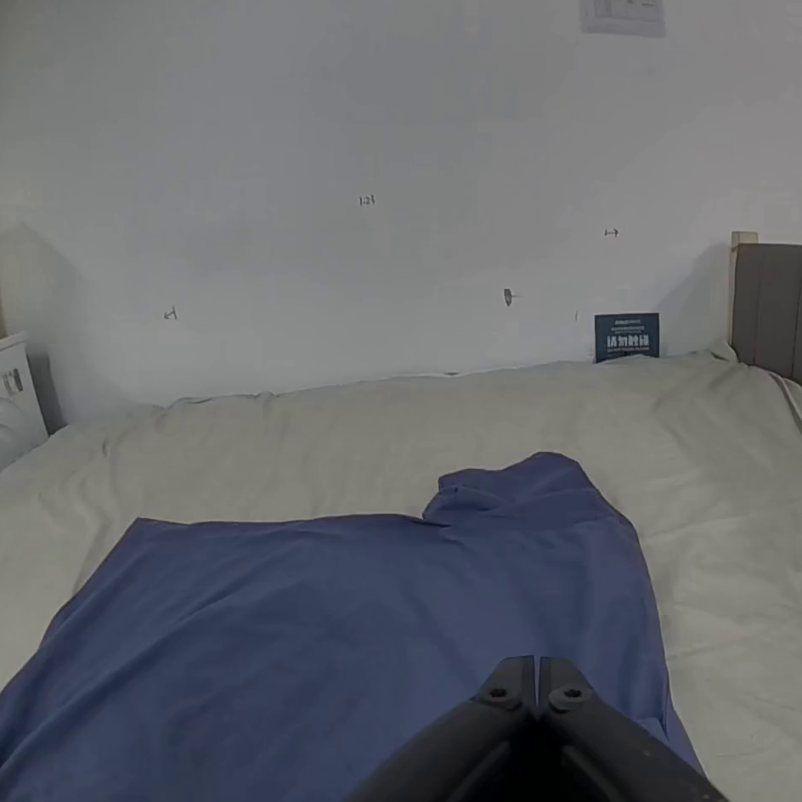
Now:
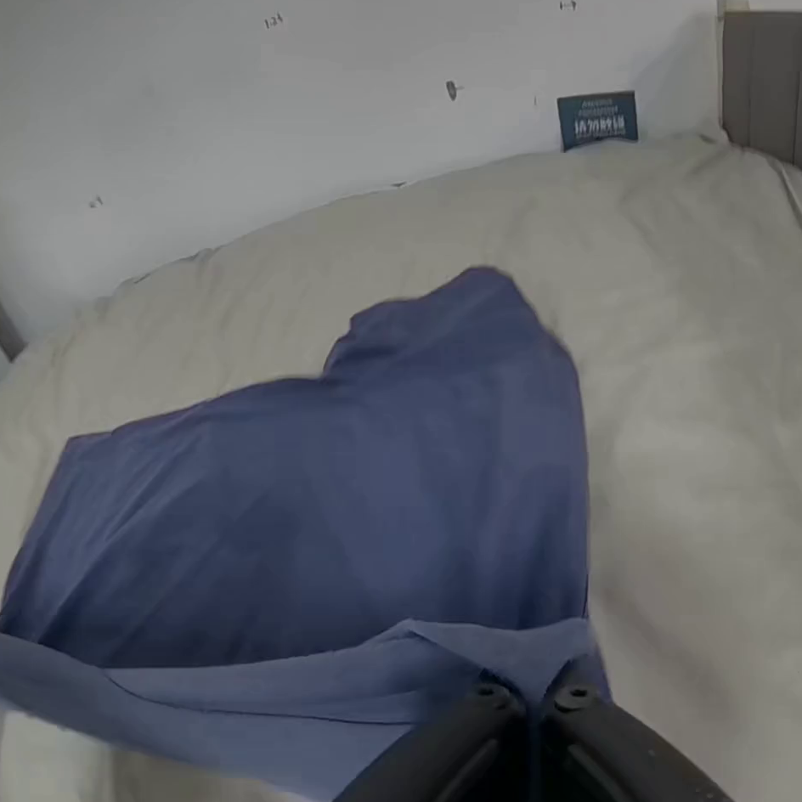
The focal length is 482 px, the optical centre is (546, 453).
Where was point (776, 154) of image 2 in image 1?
[777, 371]
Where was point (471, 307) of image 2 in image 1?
[548, 481]
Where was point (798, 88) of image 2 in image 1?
[796, 313]
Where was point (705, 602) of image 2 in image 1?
[750, 689]
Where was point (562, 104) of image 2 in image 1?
[599, 320]
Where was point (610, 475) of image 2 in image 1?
[669, 606]
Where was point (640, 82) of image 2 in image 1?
[664, 305]
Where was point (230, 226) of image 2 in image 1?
[294, 379]
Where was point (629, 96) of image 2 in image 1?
[654, 317]
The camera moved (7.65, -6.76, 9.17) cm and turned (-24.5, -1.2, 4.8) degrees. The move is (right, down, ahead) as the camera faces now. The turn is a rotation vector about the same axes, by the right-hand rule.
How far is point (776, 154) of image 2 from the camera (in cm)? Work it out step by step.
Match in image 1: (777, 371)
Lens distortion: too large to triangulate
Depth: about 67.4 cm
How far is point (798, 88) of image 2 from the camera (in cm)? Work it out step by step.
Match in image 1: (796, 313)
Lens distortion: too large to triangulate
Depth: about 54.8 cm
